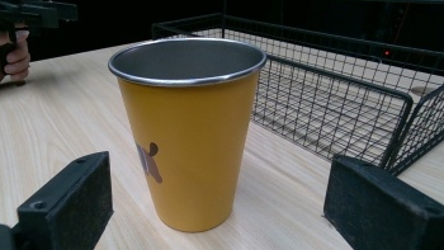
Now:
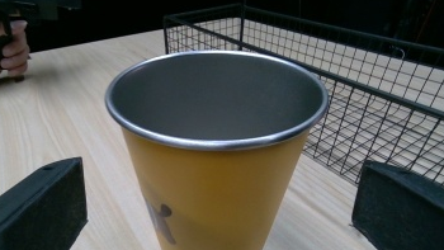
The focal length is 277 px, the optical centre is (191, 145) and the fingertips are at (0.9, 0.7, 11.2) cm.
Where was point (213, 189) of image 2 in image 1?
[188, 122]
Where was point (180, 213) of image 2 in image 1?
[165, 150]
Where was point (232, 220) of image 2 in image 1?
[204, 152]
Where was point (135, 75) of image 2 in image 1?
[128, 53]
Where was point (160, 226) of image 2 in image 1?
[150, 167]
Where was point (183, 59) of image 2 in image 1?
[166, 44]
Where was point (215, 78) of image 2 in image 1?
[191, 59]
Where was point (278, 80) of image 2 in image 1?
[237, 57]
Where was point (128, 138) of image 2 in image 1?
[123, 89]
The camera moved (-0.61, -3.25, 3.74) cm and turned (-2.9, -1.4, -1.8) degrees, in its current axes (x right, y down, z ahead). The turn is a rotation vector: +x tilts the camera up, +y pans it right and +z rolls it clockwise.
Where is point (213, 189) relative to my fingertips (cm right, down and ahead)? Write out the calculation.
In image 1: (188, 122)
Lens distortion: small
With the camera's turn undone = (188, 122) rotated by (2.9, 1.4, 1.8) degrees = (196, 108)
Disparity in y = 108 - 189 = -81 px
Pixels from centre = 108 - 145 = -37 px
Depth = (focal length * move down - pixels from centre * move ahead) / disparity = (277 * (-3.25) - (-37) * 3.74) / (-81) = (-900.25 - (-138.38)) / (-81) = -761.87 / (-81) = 9.4 cm
Right of the camera = (x - centre x) * depth / focal length = (213 - 191) * 9.4 / 277 = 0.7 cm
Down from the camera = (y - centre y) * depth / focal length = (189 - 145) * 9.4 / 277 = 1.5 cm
From the fingertips = (right, down, depth) - fingertips = (0.7, 1.5, 9.4) - (0.9, 0.7, 11.2) = (-0.2, 0.8, -1.8) cm
Would closing now pinch that exact spot? yes
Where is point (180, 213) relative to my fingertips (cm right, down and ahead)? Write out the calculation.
In image 1: (165, 150)
Lens distortion: small
With the camera's turn undone = (165, 150) rotated by (2.9, 1.4, 1.8) degrees = (172, 135)
Disparity in y = 135 - 213 = -78 px
Pixels from centre = 135 - 145 = -10 px
Depth = (focal length * move down - pixels from centre * move ahead) / disparity = (277 * (-3.25) - (-10) * 3.74) / (-78) = (-900.25 - (-37.4)) / (-78) = -862.85 / (-78) = 11.1 cm
Right of the camera = (x - centre x) * depth / focal length = (180 - 191) * 11.1 / 277 = -0.4 cm
Down from the camera = (y - centre y) * depth / focal length = (213 - 145) * 11.1 / 277 = 2.7 cm
From the fingertips = (right, down, depth) - fingertips = (-0.4, 2.7, 11.1) - (0.9, 0.7, 11.2) = (-1.3, 2.0, -0.1) cm
Would closing now pinch that exact spot? no
